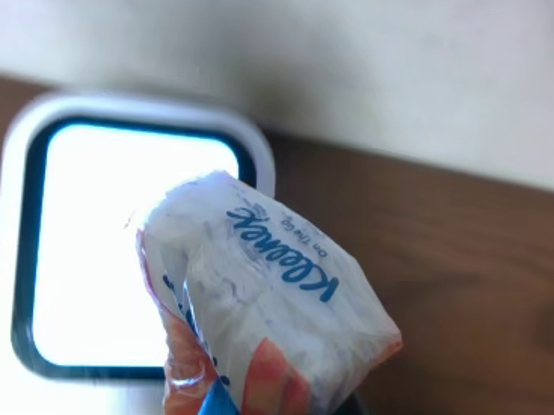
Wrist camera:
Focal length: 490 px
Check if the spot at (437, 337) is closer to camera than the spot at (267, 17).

no

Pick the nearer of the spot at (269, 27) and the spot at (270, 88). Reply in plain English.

From the camera's viewpoint, the closer of the spot at (269, 27) and the spot at (270, 88) is the spot at (269, 27).

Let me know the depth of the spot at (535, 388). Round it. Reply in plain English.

By my estimate, the spot at (535, 388) is 0.26 metres from the camera.

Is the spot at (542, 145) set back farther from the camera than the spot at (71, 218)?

yes

